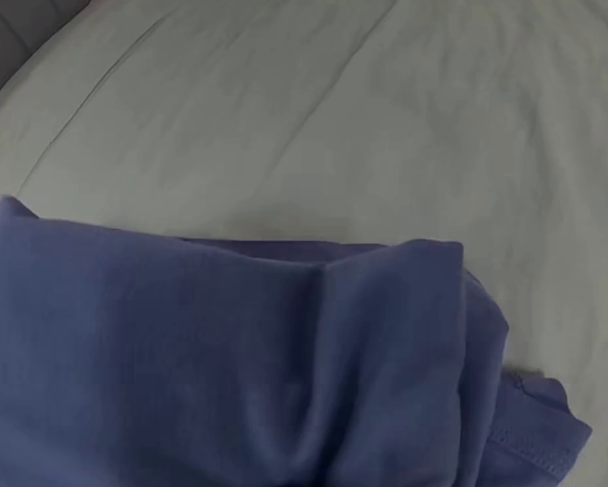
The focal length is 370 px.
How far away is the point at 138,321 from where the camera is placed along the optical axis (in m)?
0.123

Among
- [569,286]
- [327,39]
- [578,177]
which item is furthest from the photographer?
[327,39]

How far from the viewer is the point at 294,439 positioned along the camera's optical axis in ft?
0.335

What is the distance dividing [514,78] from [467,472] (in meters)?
0.208

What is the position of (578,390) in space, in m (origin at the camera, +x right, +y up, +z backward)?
(0.096, -0.043, -0.099)

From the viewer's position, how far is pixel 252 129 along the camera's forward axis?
208mm

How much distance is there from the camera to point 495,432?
0.322 feet

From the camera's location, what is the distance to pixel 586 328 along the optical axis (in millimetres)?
110

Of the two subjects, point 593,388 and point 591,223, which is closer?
point 593,388

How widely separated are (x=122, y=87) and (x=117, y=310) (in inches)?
10.46

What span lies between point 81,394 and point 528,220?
0.189 m

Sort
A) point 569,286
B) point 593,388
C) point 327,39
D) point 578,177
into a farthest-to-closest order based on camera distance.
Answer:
point 327,39, point 578,177, point 569,286, point 593,388

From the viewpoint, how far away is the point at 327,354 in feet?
0.362

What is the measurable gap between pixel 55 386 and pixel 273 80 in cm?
21.1

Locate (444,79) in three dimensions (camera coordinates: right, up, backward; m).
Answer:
(0.079, 0.098, -0.198)

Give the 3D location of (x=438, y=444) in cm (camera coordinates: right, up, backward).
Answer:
(3.9, -5.4, -8.9)

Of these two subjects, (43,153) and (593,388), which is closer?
(593,388)

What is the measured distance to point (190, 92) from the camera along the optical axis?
9.98 inches

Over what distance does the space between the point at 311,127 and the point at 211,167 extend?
5.7cm

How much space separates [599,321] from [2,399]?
0.792 feet

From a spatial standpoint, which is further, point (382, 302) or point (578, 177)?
point (578, 177)

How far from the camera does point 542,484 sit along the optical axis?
0.085m

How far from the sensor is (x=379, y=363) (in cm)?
10.4
